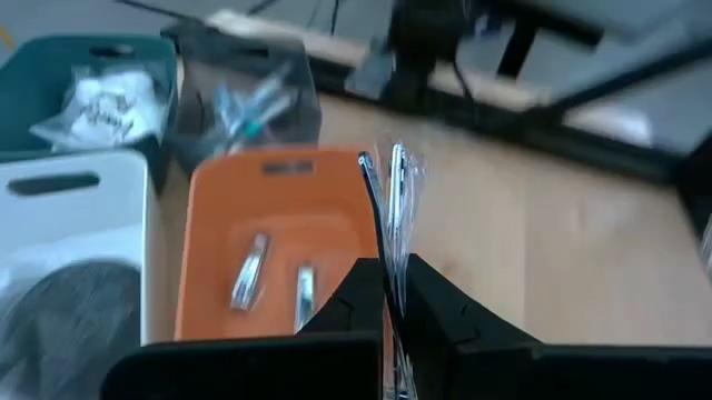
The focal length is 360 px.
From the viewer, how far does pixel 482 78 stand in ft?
1.874

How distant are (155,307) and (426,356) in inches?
8.09

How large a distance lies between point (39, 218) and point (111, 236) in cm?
5.1

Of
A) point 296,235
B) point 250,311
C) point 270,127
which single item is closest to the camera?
point 250,311

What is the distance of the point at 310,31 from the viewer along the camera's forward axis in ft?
2.015

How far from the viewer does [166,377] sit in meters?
0.037

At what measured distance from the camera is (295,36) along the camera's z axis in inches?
23.41

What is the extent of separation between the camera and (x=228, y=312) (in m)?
0.276

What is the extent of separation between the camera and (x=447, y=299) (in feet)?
0.247

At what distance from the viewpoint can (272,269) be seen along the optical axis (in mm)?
305

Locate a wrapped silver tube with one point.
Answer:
[394, 206]

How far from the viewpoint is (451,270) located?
325 millimetres

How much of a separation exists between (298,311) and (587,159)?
1.285ft

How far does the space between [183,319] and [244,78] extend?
329 millimetres

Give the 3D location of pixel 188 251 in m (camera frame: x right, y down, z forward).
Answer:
(-0.108, 0.031, 0.227)

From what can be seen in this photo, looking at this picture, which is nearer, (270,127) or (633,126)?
(270,127)

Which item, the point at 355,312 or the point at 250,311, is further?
the point at 250,311

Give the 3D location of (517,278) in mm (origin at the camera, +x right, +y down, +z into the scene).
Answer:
(144, 68, 325)
